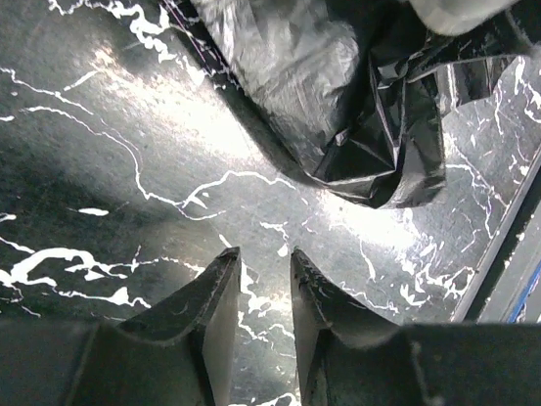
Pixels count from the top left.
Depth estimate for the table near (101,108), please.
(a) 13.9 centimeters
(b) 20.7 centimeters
(a) 13.9 centimeters

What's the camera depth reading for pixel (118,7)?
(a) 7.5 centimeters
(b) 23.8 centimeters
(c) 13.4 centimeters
(c) 13.4 centimeters

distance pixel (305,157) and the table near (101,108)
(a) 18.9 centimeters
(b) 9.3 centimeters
(b) 9.3 centimeters

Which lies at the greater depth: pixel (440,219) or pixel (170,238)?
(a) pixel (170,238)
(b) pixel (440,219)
(b) pixel (440,219)

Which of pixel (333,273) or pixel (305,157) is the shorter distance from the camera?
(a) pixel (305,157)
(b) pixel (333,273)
(a) pixel (305,157)

